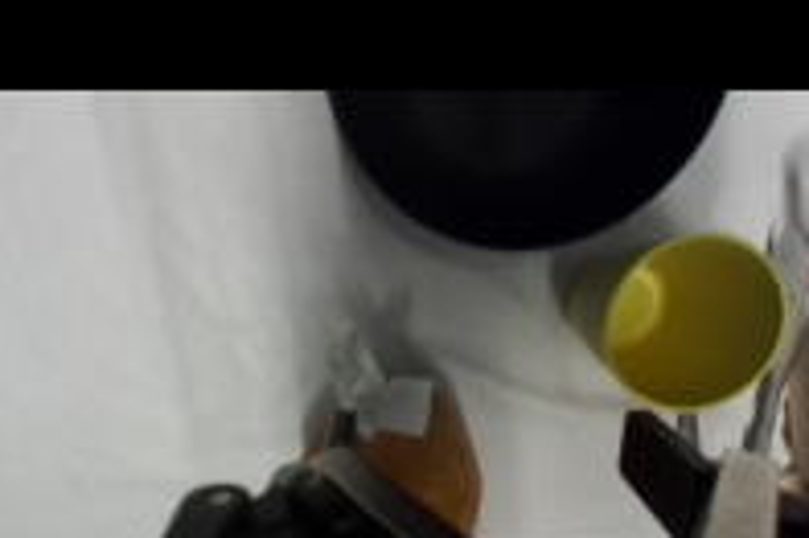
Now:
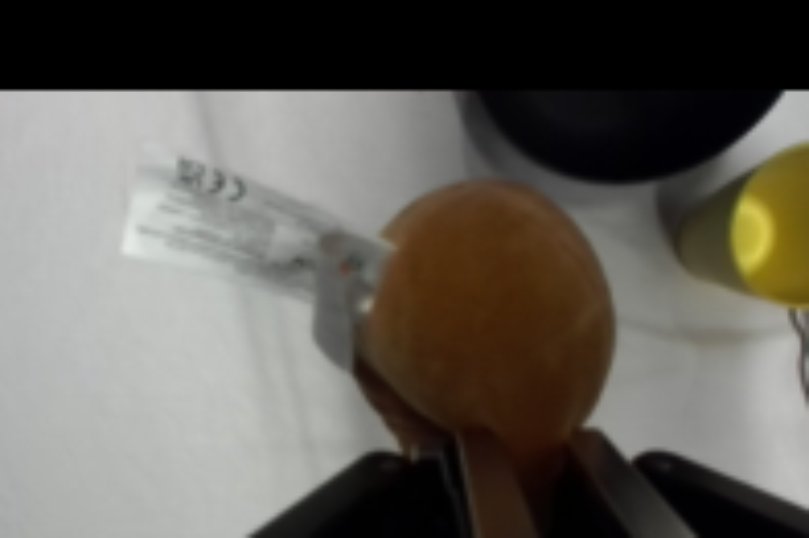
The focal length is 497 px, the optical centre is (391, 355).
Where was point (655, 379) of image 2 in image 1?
[530, 442]
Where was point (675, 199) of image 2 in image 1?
[571, 256]
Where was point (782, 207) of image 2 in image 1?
[674, 281]
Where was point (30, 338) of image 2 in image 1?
out of view
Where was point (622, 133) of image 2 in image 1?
[522, 177]
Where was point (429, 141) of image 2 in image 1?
[305, 153]
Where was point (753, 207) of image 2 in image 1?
[648, 276]
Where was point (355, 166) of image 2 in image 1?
[215, 170]
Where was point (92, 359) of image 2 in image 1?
out of view
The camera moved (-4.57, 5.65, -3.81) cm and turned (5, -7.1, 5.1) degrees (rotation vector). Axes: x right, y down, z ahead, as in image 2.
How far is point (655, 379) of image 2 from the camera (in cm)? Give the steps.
Same point in image 1: (530, 442)
Lens distortion: small
Corrected for the turn = (530, 442) rotated by (-5, 7.1, -5.1) degrees = (612, 476)
Parallax in y = 476 - 379 = 97 px
Pixels from centre = 476 - 355 = 121 px
Depth = (focal length · move down - pixels from centre · move ahead) / parallax = (497 · 5.65 - 121 · (-3.81)) / 97 = (2808.05 - (-461.01)) / 97 = 3269.06 / 97 = 33.7 cm
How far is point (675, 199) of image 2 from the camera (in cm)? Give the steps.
Same point in image 1: (571, 256)
Lens distortion: small
Corrected for the turn = (571, 256) rotated by (-5, 7.1, -5.1) degrees = (633, 277)
Parallax in y = 277 - 199 = 78 px
Pixels from centre = 277 - 355 = -78 px
Depth = (focal length · move down - pixels from centre · move ahead) / parallax = (497 · 5.65 - (-78) · (-3.81)) / 78 = (2808.05 - 297.18) / 78 = 2510.87 / 78 = 32.2 cm
